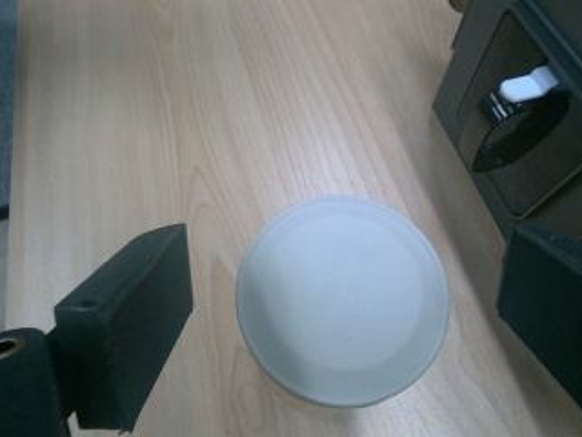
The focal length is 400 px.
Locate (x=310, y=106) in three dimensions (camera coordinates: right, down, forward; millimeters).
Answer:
(20, -116, 410)

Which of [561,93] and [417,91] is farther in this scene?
[417,91]

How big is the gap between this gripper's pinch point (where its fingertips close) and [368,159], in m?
0.280

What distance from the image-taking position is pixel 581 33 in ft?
0.712

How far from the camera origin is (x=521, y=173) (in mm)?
294

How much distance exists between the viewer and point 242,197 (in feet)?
1.201

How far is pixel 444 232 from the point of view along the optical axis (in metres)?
0.341

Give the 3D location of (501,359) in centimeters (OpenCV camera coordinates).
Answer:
(16.0, 10.7, 29.1)

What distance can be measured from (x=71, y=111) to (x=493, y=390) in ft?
1.536

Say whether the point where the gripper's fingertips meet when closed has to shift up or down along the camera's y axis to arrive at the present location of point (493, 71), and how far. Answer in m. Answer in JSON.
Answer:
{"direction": "up", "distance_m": 0.117}

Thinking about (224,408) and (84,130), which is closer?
(224,408)

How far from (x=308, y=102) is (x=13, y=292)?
31.7cm

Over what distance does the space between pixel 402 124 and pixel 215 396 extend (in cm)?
29.9

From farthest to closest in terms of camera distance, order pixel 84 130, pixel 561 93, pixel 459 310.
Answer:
pixel 84 130 → pixel 459 310 → pixel 561 93

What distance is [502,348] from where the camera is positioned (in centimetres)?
29.5

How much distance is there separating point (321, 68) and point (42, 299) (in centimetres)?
34.7

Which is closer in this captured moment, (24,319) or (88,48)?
(24,319)

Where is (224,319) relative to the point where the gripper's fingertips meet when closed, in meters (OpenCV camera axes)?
(-0.067, 0.073, 0.205)

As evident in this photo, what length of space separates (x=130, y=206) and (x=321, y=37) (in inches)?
11.17

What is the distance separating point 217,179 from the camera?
0.377 metres

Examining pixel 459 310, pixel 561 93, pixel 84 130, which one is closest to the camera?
pixel 561 93

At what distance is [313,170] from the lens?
375mm

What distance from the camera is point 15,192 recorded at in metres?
0.382

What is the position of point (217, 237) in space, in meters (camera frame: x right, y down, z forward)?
(-0.064, 0.017, 0.349)

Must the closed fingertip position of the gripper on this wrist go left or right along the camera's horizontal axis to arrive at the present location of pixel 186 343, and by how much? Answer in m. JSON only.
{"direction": "left", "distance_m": 0.095}

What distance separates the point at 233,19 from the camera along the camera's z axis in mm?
477

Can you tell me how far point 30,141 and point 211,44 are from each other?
0.216 metres
